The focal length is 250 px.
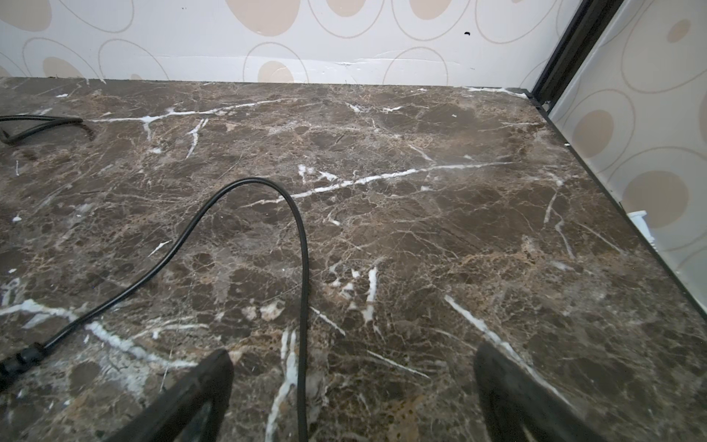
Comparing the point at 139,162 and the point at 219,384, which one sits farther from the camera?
the point at 139,162

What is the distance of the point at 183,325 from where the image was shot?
0.542 ft

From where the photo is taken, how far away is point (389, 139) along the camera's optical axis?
288mm

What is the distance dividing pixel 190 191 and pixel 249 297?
126 millimetres

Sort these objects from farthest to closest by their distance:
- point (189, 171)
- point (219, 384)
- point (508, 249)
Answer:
point (189, 171) > point (508, 249) > point (219, 384)

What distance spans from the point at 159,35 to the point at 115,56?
8.6 cm

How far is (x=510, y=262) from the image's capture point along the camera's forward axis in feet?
0.643

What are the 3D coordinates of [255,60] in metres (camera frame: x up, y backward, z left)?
(0.229, -0.382, 0.150)

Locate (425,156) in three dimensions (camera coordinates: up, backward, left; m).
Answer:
(0.064, -0.270, -0.080)

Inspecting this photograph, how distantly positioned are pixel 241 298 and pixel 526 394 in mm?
167

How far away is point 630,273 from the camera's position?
193mm

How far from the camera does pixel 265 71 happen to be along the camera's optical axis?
391 millimetres

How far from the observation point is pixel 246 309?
17.2 cm

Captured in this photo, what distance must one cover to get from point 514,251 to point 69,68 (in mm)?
654

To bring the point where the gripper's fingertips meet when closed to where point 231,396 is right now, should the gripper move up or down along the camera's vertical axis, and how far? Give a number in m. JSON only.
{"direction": "down", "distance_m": 0.044}

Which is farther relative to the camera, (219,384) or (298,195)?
(298,195)

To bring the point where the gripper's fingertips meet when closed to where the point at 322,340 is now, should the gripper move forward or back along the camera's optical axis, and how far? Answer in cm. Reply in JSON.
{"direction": "forward", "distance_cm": 6.6}

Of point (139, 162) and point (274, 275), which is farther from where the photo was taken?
point (139, 162)

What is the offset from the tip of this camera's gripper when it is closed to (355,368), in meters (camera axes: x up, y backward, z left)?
(-0.034, -0.057, -0.002)

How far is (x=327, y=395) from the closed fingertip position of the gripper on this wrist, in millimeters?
68

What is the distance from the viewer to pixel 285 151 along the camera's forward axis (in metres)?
0.272

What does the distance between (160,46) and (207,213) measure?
32.1 cm

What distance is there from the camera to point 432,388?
0.147 metres

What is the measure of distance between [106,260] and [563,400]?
32.5cm

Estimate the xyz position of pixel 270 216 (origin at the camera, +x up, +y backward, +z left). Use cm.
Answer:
(0.3, -22.0, 7.2)

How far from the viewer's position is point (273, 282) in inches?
7.22

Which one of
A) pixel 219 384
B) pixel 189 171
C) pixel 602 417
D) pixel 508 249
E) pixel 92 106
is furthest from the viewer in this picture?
pixel 92 106
